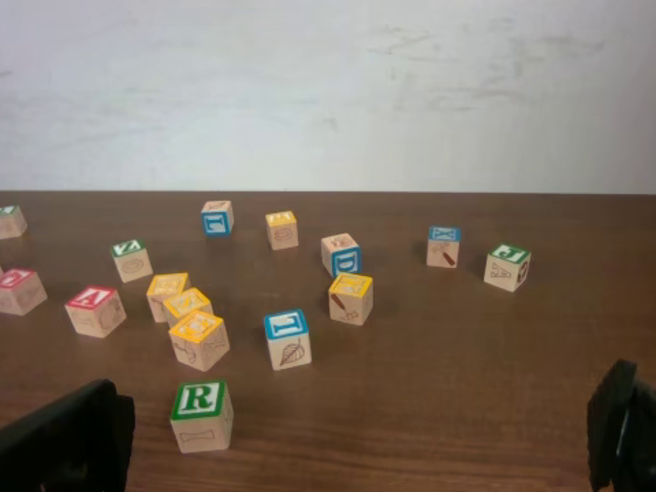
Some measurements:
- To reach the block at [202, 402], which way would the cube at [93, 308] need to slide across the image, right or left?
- Right
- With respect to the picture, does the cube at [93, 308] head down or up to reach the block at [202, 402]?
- Down
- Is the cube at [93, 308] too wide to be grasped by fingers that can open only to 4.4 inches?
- No
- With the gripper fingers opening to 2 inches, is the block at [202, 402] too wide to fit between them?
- No
